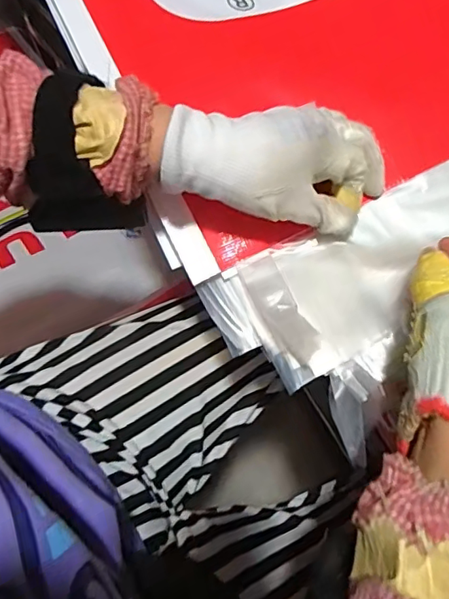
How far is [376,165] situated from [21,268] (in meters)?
0.68

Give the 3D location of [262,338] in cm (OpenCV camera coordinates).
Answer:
(2.9, 2.2, 35.1)

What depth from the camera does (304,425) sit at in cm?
105.8

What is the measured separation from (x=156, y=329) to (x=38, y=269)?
0.46m

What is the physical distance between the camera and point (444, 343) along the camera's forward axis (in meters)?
0.25

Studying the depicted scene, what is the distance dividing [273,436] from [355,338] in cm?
77.4

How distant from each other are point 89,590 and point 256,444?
0.86 metres

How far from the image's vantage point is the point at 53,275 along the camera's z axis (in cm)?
86.1

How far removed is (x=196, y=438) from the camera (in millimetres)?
491

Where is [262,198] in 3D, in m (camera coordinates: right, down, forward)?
(0.024, -0.061, 0.295)

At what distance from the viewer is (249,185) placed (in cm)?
29.1

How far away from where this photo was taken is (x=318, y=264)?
0.35 metres

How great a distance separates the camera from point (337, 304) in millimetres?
343

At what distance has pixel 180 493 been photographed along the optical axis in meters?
0.50

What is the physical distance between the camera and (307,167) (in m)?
0.30

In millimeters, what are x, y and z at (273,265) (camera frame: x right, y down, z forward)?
(36, -26, 349)
